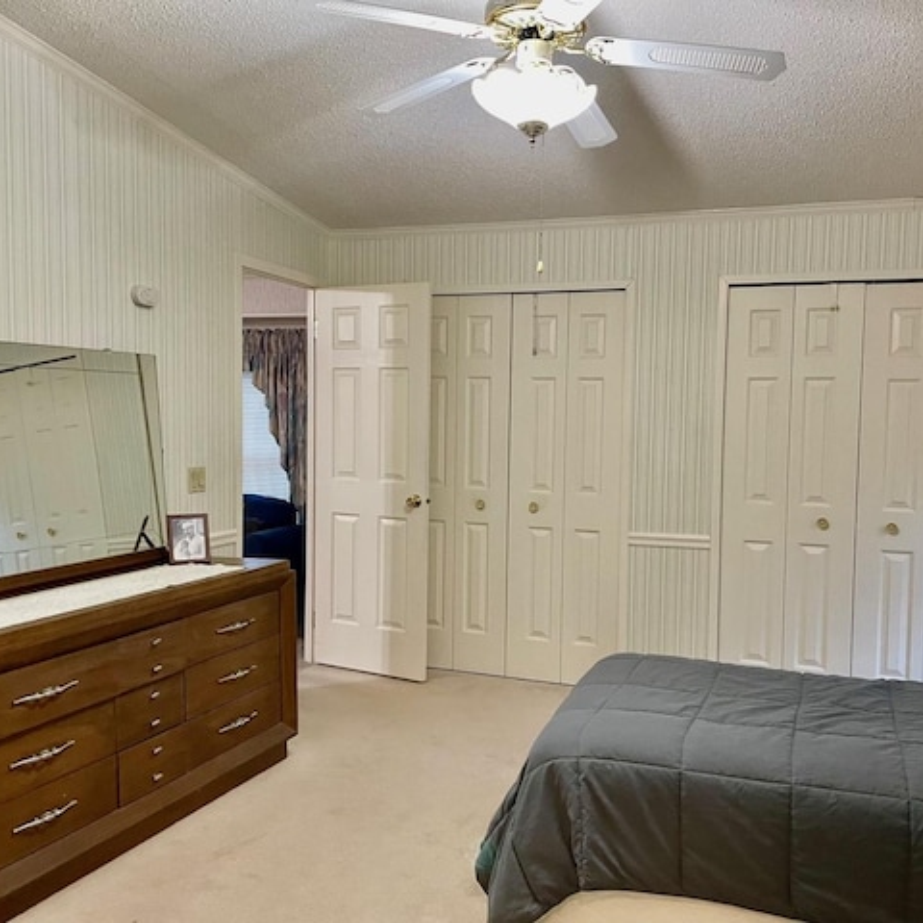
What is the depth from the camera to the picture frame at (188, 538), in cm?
319.7
